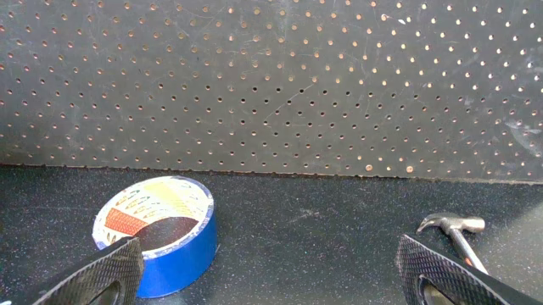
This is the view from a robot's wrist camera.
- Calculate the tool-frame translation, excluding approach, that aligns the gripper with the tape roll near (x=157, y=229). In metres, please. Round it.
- You'd move 0.11 m left and 0.12 m down.
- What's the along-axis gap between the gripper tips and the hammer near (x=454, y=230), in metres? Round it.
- That'd be 0.13 m.
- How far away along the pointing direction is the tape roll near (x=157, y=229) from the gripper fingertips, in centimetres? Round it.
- 13 cm.
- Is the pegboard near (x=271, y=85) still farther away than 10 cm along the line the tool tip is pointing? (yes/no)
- Yes
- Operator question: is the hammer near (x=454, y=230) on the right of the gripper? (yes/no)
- Yes
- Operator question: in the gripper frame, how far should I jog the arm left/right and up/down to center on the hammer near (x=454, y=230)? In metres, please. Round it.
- Move 0.17 m right and 0.12 m down.
